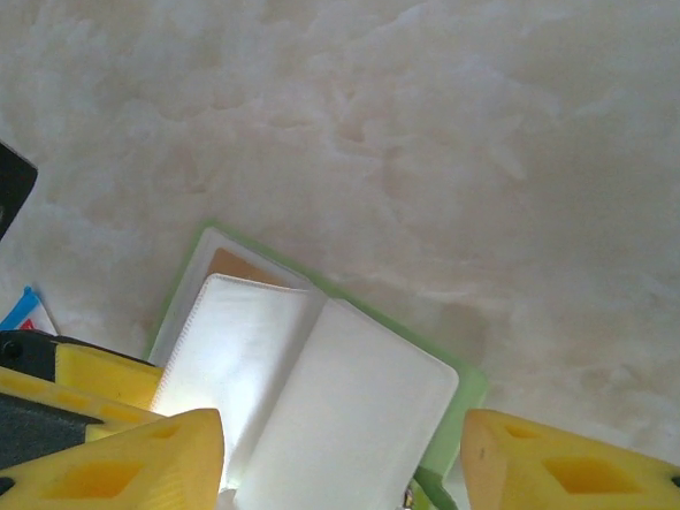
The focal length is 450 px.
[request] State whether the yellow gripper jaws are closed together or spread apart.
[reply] spread apart
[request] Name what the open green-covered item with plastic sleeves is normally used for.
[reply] holding cards or papers
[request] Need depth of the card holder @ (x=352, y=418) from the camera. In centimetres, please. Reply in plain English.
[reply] About 16.8 cm from the camera.
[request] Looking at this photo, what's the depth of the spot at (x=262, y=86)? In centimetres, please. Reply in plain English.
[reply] Close to 22.4 cm.
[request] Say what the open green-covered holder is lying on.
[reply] a marbled beige surface
